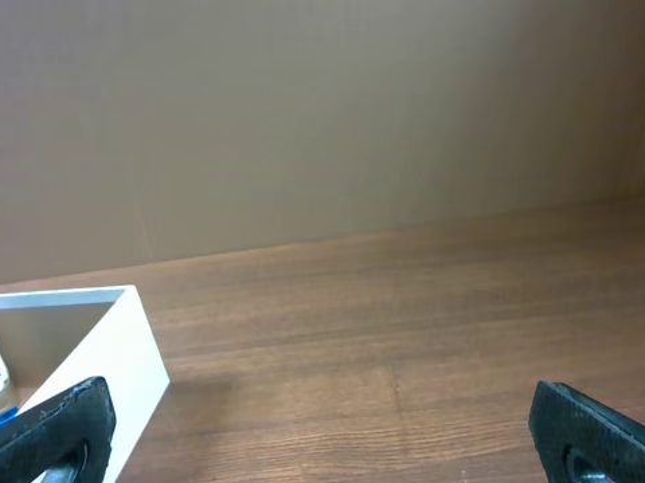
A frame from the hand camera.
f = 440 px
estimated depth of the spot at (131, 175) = 58cm.
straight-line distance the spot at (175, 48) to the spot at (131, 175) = 17cm.
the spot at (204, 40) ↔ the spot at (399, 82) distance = 24cm.
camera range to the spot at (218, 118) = 56cm.
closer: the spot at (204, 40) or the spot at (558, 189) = The spot at (204, 40).
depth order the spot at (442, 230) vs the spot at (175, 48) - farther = The spot at (442, 230).
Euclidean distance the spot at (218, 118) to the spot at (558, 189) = 49cm.
